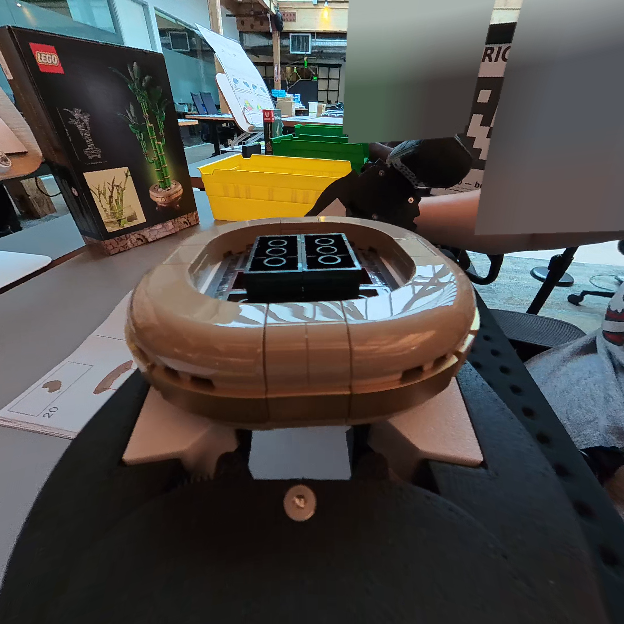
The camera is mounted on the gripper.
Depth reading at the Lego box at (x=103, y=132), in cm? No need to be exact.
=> 38 centimetres
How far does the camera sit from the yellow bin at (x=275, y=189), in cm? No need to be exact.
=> 53 centimetres
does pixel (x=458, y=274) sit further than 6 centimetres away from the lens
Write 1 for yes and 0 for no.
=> 1
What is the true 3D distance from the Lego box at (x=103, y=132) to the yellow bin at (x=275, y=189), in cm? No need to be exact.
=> 26 centimetres
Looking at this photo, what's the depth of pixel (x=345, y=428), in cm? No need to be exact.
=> 22 centimetres
